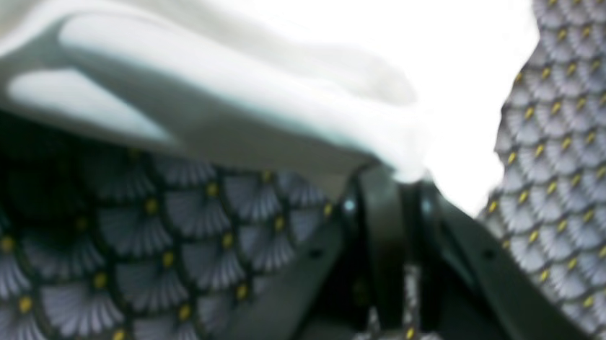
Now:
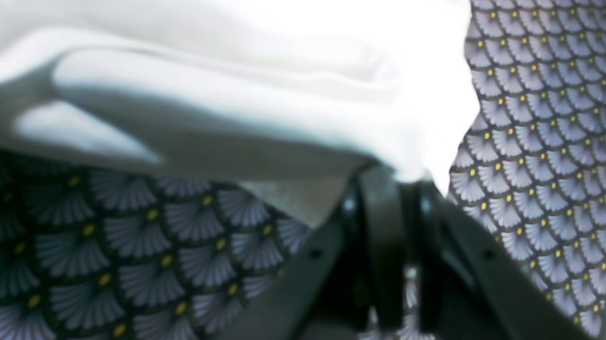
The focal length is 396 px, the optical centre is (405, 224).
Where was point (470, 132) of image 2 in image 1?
[528, 67]
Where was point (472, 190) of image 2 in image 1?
[527, 134]
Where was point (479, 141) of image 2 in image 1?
[537, 77]
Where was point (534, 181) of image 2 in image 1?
[594, 125]
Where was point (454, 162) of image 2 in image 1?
[507, 101]
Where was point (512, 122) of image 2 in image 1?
[574, 58]
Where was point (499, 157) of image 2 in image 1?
[558, 96]
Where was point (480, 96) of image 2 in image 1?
[541, 27]
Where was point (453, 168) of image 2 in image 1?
[506, 108]
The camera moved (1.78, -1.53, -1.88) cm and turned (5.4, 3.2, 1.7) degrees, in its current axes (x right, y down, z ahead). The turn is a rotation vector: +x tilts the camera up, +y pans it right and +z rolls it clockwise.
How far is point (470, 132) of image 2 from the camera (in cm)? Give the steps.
In image 1: (528, 67)
Lens distortion: small
Corrected for the turn = (528, 67) rotated by (-5.4, -3.2, -1.7) degrees = (497, 108)
Parallax in x = 497 - 470 = 27 px
Pixels from centre = 497 - 405 = 92 px
Depth = (focal length · move right - pixels from centre · move ahead) / parallax = (396 · 1.78 - 92 · (-1.88)) / 27 = (704.88 - (-172.96)) / 27 = 877.84 / 27 = 32.5 cm
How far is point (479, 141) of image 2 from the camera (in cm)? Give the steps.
In image 1: (537, 77)
Lens distortion: small
Corrected for the turn = (537, 77) rotated by (-5.4, -3.2, -1.7) degrees = (506, 117)
Parallax in x = 506 - 479 = 27 px
Pixels from centre = 506 - 405 = 101 px
Depth = (focal length · move right - pixels from centre · move ahead) / parallax = (396 · 1.78 - 101 · (-1.88)) / 27 = (704.88 - (-189.88)) / 27 = 894.76 / 27 = 33.1 cm
